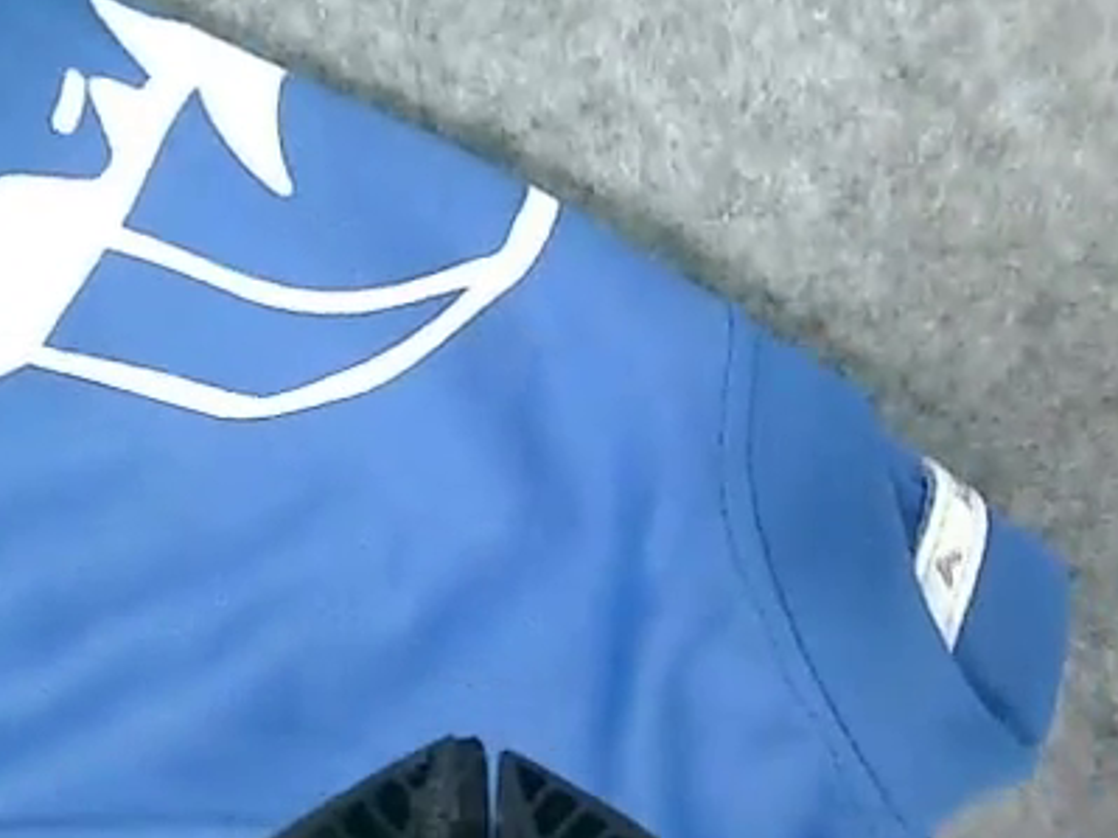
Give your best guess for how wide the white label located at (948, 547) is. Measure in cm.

1.2 cm

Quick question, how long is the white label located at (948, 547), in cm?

2.6 cm

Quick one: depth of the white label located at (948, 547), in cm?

20.7 cm

